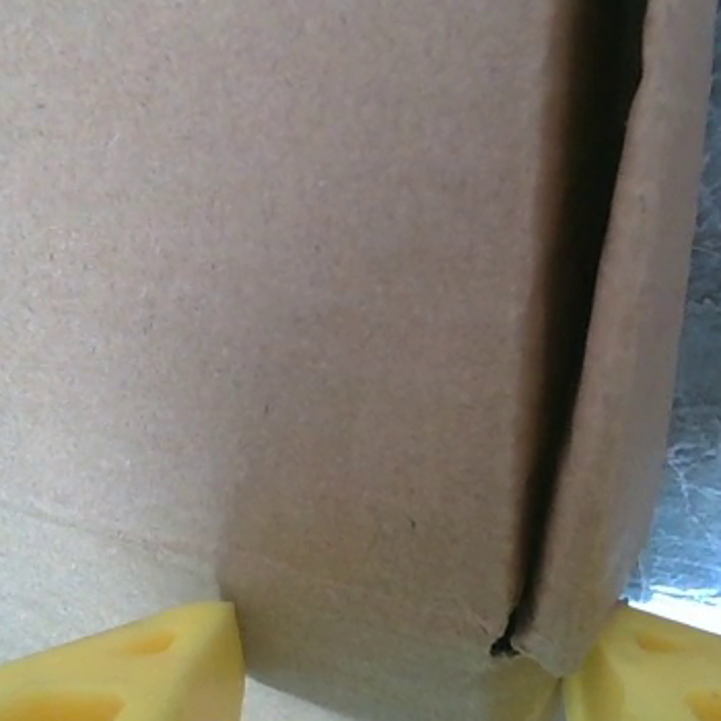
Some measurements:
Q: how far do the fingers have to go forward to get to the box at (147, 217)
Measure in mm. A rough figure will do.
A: 20
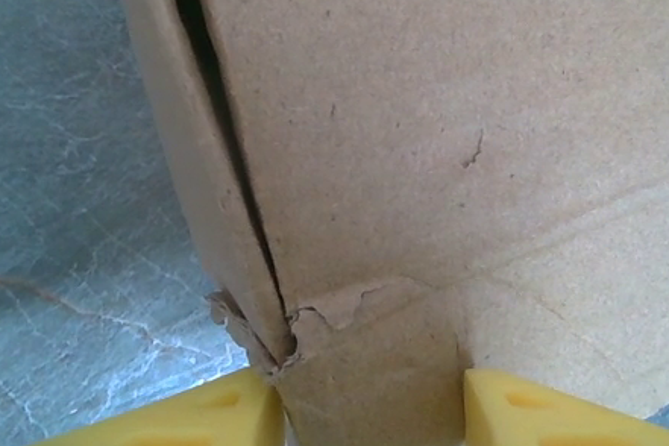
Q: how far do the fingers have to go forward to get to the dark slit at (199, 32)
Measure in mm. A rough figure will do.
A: 6
